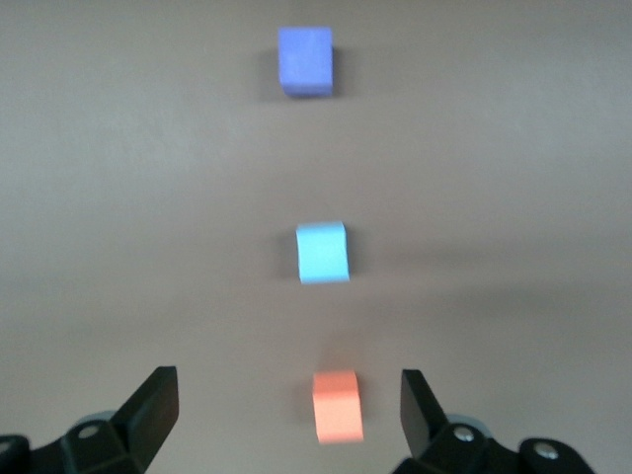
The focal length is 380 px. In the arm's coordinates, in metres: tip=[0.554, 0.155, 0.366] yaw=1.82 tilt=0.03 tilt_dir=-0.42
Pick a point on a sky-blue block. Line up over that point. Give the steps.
Sky-blue block: pixel (323, 264)
Spot straight below the gripper: (312, 251)
Error right in the image ≈ 0.014 m
Error up in the image ≈ -0.016 m
Image right, in the arm's axes = (cos(yaw), sin(yaw)) = (cos(1.82), sin(1.82)) = (-0.247, 0.969)
Image up, in the arm's axes = (-sin(yaw), cos(yaw)) = (-0.969, -0.247)
Move = error right × image right + error up × image up = 0.014 × (-0.247, 0.969) + (-0.016) × (-0.969, -0.247) = (0.012, 0.018) m
Goal = tip + move = (0.554, 0.155) + (0.012, 0.018) = (0.566, 0.173) m
Distance to move = √(0.012² + 0.018²) = 0.022 m
Lined up before moving (within 0.02 m)? 0.022 ≥ 0.02, so no
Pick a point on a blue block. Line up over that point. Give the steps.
Blue block: pixel (306, 46)
Spot straight below the gripper: (312, 251)
Error right in the image ≈ -0.003 m
Error up in the image ≈ 0.237 m
Image right, in the arm's axes = (cos(yaw), sin(yaw)) = (cos(1.82), sin(1.82)) = (-0.247, 0.969)
Image up, in the arm's axes = (-sin(yaw), cos(yaw)) = (-0.969, -0.247)
Move = error right × image right + error up × image up = -0.003 × (-0.247, 0.969) + 0.237 × (-0.969, -0.247) = (-0.229, -0.061) m
Goal = tip + move = (0.554, 0.155) + (-0.229, -0.061) = (0.325, 0.094) m
Distance to move = √((-0.229)² + (-0.061)²) = 0.237 m
Lined up before moving (within 0.02 m)? 0.237 ≥ 0.02, so no
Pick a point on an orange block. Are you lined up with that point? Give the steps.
Orange block: pixel (337, 394)
Spot straight below the gripper: (312, 251)
Error right in the image ≈ 0.031 m
Error up in the image ≈ -0.195 m
Image right, in the arm's axes = (cos(yaw), sin(yaw)) = (cos(1.82), sin(1.82)) = (-0.247, 0.969)
Image up, in the arm's axes = (-sin(yaw), cos(yaw)) = (-0.969, -0.247)
Move = error right × image right + error up × image up = 0.031 × (-0.247, 0.969) + (-0.195) × (-0.969, -0.247) = (0.181, 0.078) m
Goal = tip + move = (0.554, 0.155) + (0.181, 0.078) = (0.735, 0.233) m
Distance to move = √(0.181² + 0.078²) = 0.197 m
Lined up (within 0.02 m)? 0.197 ≥ 0.02, so no
